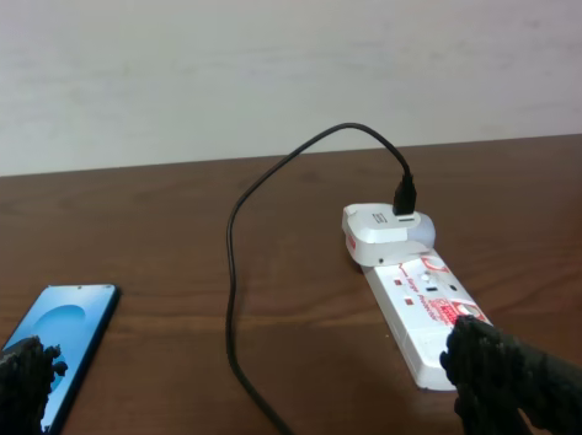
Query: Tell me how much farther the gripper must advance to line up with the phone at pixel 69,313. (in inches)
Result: 8.0
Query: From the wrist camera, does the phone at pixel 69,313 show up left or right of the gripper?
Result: left
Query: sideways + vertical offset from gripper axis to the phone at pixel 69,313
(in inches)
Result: left by 5.6, down by 5.7
